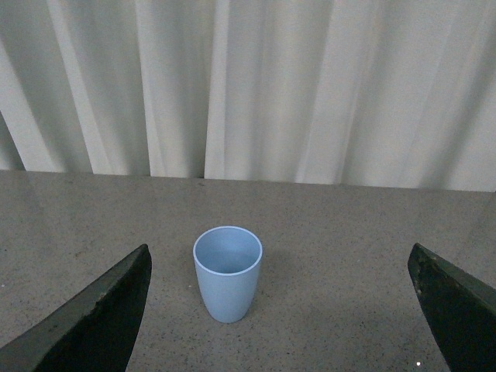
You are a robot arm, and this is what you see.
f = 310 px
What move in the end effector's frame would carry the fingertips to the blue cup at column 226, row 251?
35 millimetres to the left, then 199 millimetres down, then 230 millimetres forward.
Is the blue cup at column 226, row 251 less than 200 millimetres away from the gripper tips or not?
No.
